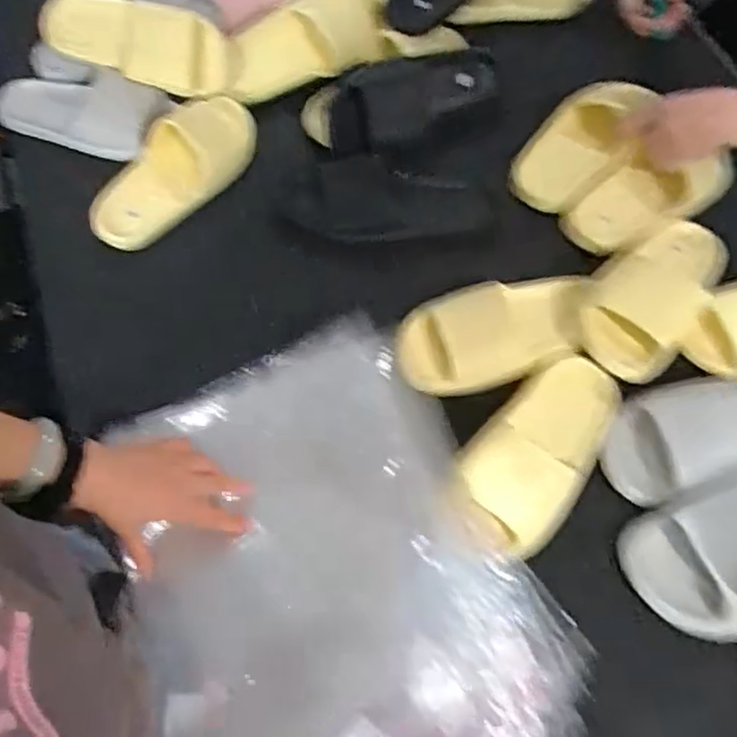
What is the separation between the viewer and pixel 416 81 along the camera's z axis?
0.859 metres

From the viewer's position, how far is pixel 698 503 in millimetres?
691

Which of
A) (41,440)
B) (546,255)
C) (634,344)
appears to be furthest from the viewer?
(546,255)

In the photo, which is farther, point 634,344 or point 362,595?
point 634,344

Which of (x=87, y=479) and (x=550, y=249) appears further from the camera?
(x=550, y=249)

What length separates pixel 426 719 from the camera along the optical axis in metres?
0.594

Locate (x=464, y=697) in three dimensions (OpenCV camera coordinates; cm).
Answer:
(7.7, 27.2, 60.1)

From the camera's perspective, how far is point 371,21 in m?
0.894

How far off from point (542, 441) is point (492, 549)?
0.377ft

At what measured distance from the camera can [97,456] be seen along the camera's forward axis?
58.1 centimetres

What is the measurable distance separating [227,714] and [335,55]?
2.559 ft

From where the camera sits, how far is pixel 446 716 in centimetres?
59.4

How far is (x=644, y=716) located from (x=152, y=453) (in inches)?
19.32

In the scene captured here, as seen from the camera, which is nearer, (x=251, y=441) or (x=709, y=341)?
(x=251, y=441)

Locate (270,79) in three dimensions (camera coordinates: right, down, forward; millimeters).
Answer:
(-137, -405, 912)

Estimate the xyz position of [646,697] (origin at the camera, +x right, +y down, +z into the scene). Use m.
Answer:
(0.240, 0.286, 0.652)

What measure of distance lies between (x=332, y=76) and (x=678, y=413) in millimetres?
597

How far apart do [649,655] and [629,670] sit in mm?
22

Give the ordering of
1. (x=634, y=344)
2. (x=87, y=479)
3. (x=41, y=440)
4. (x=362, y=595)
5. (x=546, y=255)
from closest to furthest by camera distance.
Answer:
(x=41, y=440) < (x=87, y=479) < (x=362, y=595) < (x=634, y=344) < (x=546, y=255)

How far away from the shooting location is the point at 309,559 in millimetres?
661

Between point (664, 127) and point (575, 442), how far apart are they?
39.0 centimetres

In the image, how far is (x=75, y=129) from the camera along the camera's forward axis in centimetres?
83.6

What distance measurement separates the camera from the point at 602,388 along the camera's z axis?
74.0cm
